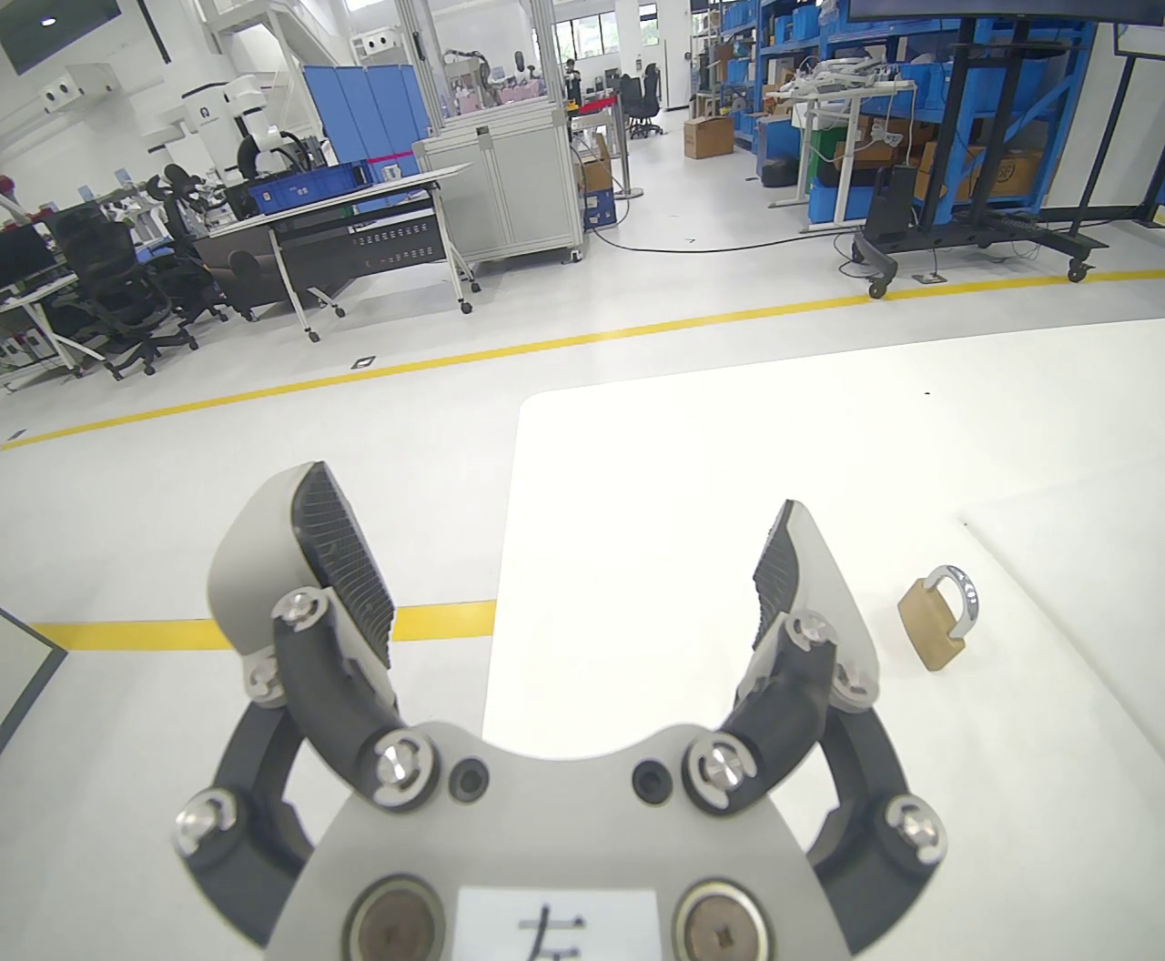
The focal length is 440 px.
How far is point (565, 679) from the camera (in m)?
0.28
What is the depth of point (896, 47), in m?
3.02
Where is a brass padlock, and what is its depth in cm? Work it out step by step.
Location: (936, 635)
Edge pixels: (919, 578), (964, 647)
Span in pixels = sqrt((964 - 919)^2 + (647 - 578)^2) = 82 px
True span: about 4.2 cm
Distance = focal length * true span / span in pixels = 440 * 4.2 / 82 = 22.5 cm
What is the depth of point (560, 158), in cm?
262.9
